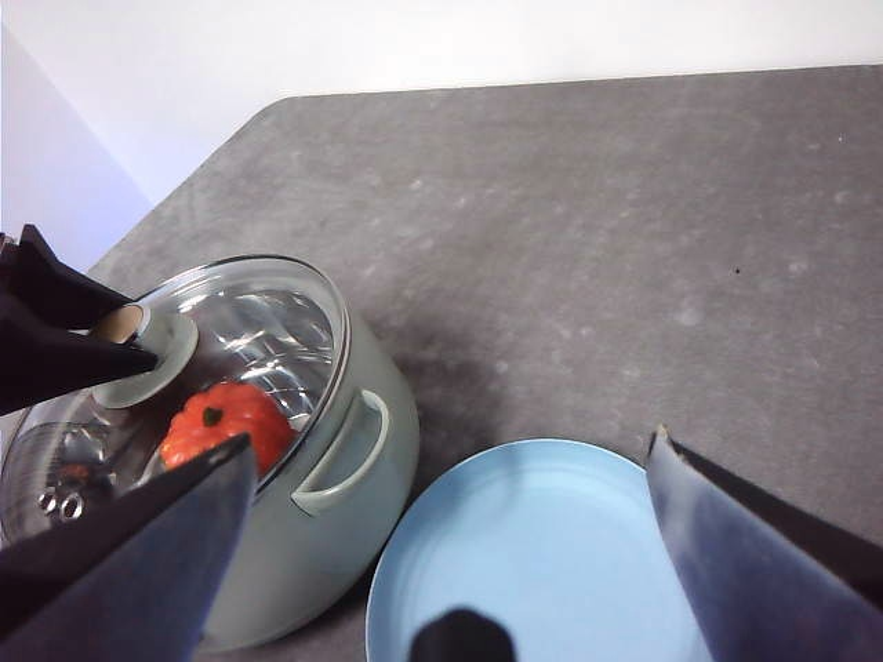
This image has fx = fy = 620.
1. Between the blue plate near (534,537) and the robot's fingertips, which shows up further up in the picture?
The robot's fingertips.
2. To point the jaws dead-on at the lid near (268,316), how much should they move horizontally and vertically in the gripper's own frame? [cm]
Left: 14.0 cm, down: 9.1 cm.
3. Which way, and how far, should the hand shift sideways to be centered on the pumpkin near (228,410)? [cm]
Left: 14.7 cm.
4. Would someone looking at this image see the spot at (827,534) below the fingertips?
Yes.
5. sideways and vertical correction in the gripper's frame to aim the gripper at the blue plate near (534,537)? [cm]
Right: 5.2 cm, down: 19.2 cm.
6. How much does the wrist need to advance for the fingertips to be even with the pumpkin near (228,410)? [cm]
24.9 cm.
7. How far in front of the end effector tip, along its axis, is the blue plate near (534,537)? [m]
0.203 m.
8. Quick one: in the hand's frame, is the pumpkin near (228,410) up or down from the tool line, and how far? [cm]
Down: 12.6 cm.
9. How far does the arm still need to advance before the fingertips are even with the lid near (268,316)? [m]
0.333 m.
